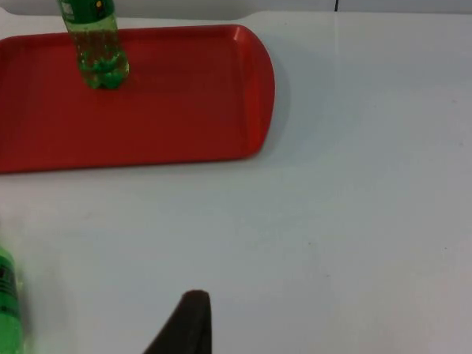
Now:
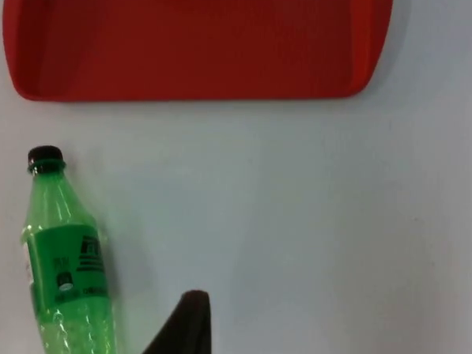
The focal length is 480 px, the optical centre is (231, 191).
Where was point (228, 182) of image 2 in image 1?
[145, 226]
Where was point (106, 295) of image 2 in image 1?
[18, 319]
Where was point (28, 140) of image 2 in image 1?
out of view
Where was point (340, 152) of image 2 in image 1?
[244, 196]
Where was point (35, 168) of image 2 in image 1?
out of view
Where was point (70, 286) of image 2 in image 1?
out of view
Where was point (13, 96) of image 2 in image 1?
out of view
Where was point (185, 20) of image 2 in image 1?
[110, 109]
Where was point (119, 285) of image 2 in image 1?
[33, 323]
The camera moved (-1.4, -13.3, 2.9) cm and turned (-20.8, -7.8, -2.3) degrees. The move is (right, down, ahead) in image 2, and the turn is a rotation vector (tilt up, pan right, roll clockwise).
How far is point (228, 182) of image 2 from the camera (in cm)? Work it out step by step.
In image 1: (145, 226)
Lens distortion: small
Without the rotation = (145, 226) rotated by (20.8, 7.8, 2.3) degrees = (212, 46)
Parallax in y = 46 − 182 = -136 px
Pixels from centre = 46 − 191 = -145 px
Depth = (focal length × move down − pixels from centre × move ahead) / parallax = (480 × (-13.3) − (-145) × 2.9) / (-136) = (-6384 − (-420.5)) / (-136) = -5963.5 / (-136) = 43.8 cm
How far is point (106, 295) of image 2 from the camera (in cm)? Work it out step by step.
In image 1: (18, 319)
Lens distortion: small
Without the rotation = (18, 319) rotated by (20.8, 7.8, 2.3) degrees = (96, 133)
Parallax in y = 133 − 295 = -162 px
Pixels from centre = 133 − 191 = -58 px
Depth = (focal length × move down − pixels from centre × move ahead) / parallax = (480 × (-13.3) − (-58) × 2.9) / (-162) = (-6384 − (-168.2)) / (-162) = -6215.8 / (-162) = 38.4 cm
